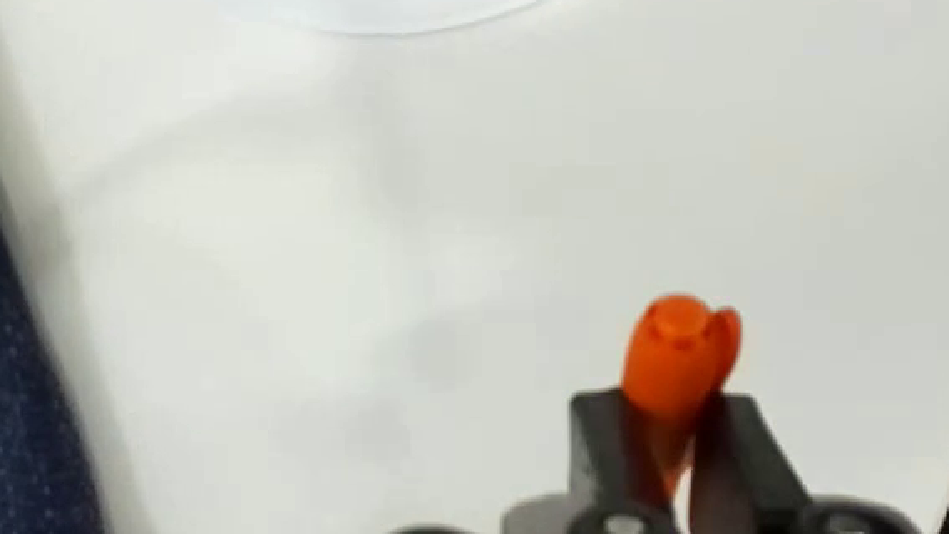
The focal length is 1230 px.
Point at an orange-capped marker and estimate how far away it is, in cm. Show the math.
Pixel: (685, 342)
Edge pixels: (625, 369), (703, 405)
Size in pixels = sqrt((703 - 625)^2 + (405 - 369)^2) = 86 px
True size: about 1.1 cm
Depth = focal length * true size / size in pixels = 1230 * 1.1 / 86 = 15.7 cm
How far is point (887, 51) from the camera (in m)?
0.290
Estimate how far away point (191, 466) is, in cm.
33.5
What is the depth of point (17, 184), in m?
0.313
